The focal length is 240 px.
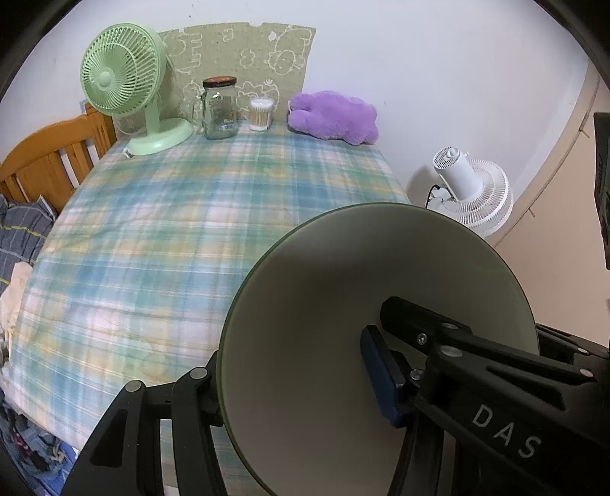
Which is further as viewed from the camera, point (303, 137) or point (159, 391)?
point (303, 137)

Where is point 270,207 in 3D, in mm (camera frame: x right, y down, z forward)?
(-54, -86, 335)

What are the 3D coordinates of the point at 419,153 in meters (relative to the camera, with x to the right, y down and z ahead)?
(0.364, -0.366, 0.635)

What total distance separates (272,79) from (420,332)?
0.610 meters

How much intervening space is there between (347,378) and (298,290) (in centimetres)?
5.2

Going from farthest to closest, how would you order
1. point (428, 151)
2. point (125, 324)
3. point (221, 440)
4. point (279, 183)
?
1. point (428, 151)
2. point (279, 183)
3. point (125, 324)
4. point (221, 440)

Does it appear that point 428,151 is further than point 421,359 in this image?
Yes

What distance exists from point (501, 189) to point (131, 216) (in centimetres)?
83.9

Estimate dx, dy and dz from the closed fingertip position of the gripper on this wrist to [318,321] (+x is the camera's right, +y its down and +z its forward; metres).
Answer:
(0.006, -0.009, -0.024)

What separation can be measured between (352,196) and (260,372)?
36.1cm

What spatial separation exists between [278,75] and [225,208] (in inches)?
15.56

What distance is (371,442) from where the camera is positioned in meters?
0.087

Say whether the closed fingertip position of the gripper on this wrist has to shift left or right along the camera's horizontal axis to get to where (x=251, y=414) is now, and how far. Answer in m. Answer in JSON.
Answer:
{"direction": "left", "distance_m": 0.017}

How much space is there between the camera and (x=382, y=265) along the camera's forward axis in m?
0.109

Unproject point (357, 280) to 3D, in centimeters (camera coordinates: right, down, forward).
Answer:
(2.4, 0.7, 11.0)

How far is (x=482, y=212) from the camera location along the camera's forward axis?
1.622 feet

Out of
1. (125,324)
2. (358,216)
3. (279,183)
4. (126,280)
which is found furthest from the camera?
(279,183)

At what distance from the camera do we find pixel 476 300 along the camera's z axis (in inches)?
3.54

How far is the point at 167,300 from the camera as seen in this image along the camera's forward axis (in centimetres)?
22.8

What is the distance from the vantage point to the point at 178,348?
0.204 meters

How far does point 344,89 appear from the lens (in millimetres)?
468

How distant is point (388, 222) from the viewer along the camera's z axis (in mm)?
98

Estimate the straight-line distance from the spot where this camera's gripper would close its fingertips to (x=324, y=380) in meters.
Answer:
0.037

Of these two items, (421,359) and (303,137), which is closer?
(421,359)

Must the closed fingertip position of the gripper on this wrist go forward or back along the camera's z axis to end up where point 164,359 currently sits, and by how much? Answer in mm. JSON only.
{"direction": "forward", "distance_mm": 63}

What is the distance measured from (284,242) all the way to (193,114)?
0.630 meters

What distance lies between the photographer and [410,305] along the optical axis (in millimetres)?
101
